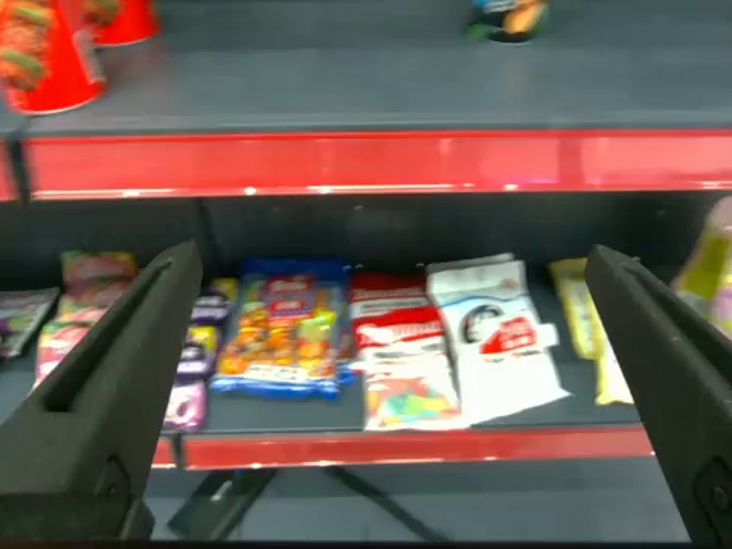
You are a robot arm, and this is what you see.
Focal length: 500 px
The camera sees the point at (22, 368) at a depth of 67.7 cm.
The direct distance between the point at (468, 250) and the point at (231, 112) works out to 51.7 cm.
Straight-line distance, the point at (513, 458) to the point at (128, 138): 57.4 cm.
The Euclidean distance from the point at (22, 368) to the point at (494, 159) measures 68.7 cm.
